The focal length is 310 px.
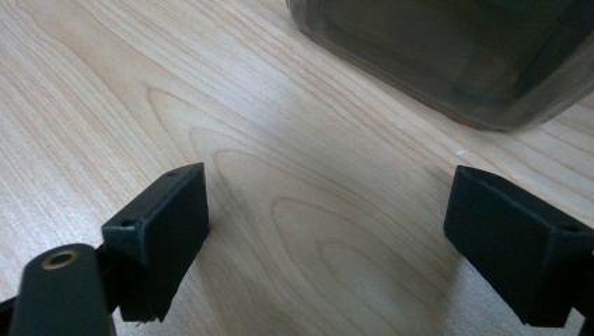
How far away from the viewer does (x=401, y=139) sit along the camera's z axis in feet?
0.387

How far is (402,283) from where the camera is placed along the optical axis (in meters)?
0.093

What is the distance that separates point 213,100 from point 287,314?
3.42 inches

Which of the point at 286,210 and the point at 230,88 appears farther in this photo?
the point at 230,88

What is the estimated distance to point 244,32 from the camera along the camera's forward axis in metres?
0.146

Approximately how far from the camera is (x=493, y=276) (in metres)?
0.073

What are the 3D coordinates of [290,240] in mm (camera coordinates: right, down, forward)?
(-2, 24, 100)

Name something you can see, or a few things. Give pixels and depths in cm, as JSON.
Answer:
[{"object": "box wall", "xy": [454, 58], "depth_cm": 10.4}]

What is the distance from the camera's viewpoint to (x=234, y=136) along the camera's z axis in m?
0.119

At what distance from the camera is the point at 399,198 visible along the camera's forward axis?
0.107 meters

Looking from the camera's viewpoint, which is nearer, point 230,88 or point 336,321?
point 336,321

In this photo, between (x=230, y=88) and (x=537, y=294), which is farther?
(x=230, y=88)

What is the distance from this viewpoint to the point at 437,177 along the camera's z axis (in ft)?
0.362

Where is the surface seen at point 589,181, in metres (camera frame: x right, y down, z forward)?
(0.106, 0.005, 0.110)

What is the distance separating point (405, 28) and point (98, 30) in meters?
0.143

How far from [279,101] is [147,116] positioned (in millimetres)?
54

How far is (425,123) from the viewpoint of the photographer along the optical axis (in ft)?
0.398

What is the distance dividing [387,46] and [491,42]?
3.8 cm
